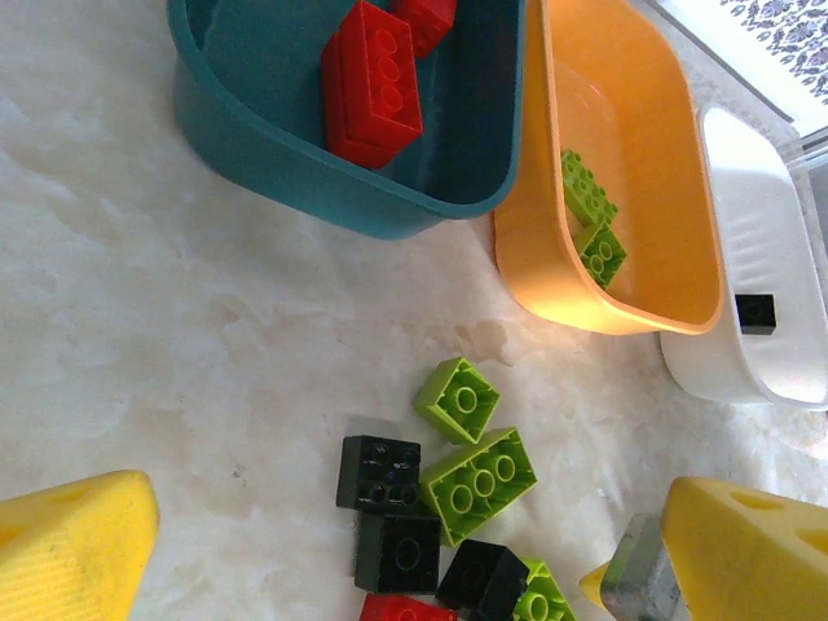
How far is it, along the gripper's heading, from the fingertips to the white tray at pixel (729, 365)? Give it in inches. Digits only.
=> 9.0
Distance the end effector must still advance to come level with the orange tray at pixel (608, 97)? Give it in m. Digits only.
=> 0.395
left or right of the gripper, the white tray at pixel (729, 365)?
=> right
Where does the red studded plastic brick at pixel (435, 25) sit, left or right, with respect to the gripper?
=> right
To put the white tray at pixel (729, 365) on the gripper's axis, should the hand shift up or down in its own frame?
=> down
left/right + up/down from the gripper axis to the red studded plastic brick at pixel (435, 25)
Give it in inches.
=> right: 0.6 and up: 3.7
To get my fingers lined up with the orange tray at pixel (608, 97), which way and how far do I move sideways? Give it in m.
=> right: 0.168
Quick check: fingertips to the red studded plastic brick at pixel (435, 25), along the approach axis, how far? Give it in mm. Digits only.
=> 274
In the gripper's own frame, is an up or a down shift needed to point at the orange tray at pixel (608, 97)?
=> up
